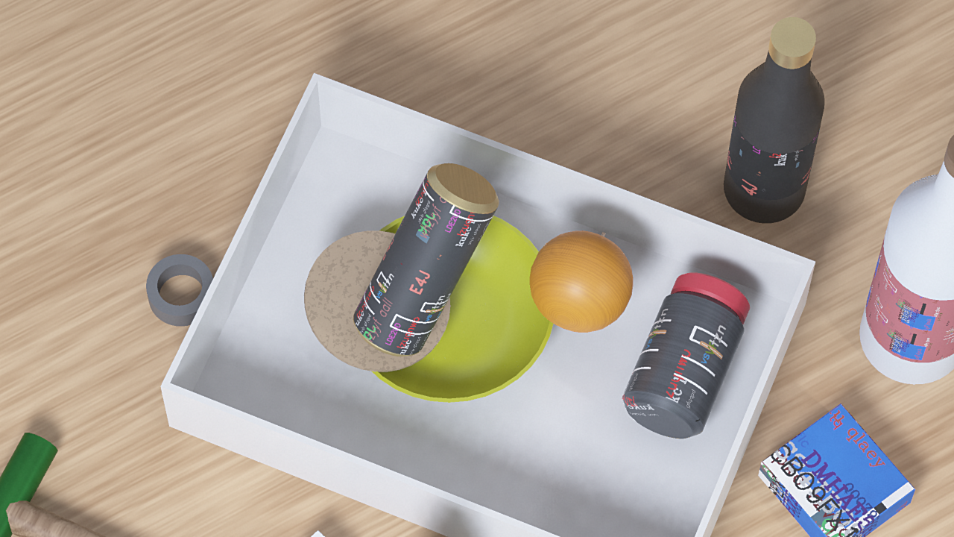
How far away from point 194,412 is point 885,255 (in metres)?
0.484

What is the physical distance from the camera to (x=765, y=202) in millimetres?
2408

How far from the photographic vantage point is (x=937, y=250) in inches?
86.85

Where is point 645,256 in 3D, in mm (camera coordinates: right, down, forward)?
(121, -9, 2426)

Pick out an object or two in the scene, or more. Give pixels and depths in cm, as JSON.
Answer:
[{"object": "bottle", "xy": [776, 128], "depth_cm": 230.7}, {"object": "can", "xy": [425, 259], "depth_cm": 228.2}]

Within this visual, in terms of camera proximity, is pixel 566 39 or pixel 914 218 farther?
pixel 566 39

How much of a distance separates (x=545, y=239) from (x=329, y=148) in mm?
172

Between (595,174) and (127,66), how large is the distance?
0.354m

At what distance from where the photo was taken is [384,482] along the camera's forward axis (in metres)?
2.294

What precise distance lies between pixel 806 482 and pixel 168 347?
460 millimetres

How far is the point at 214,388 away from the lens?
7.820 feet

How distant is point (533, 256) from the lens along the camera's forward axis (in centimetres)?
239.3

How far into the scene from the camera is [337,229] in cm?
243.4

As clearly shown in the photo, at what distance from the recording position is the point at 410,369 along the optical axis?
7.812 feet

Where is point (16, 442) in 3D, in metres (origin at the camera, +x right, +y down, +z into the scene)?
(-0.323, 0.122, 2.370)

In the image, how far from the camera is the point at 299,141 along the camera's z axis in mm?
2417
